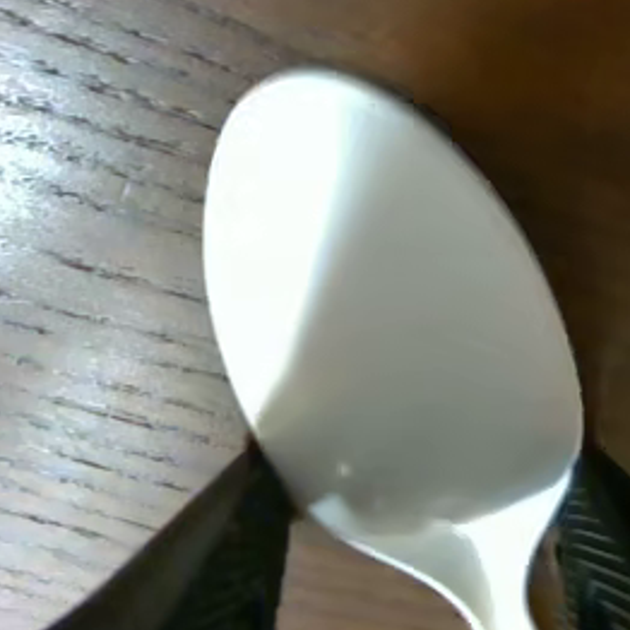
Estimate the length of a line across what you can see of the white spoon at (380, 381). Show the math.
True size ≈ 3.6 cm
Endpoints: (261, 442), (551, 296)
Size in the image = √((551 - 261)² + (442 - 296)²) = 325 px
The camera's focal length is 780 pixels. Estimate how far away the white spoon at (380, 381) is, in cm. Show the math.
Depth = focal length × true size / size in the image = 780 × 3.6 / 325 = 8.6 cm
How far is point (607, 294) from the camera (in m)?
0.085
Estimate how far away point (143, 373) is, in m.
0.090
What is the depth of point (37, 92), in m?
0.075
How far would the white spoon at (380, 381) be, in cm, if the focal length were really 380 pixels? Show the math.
Depth = focal length × true size / size in the image = 380 × 3.6 / 325 = 4.2 cm
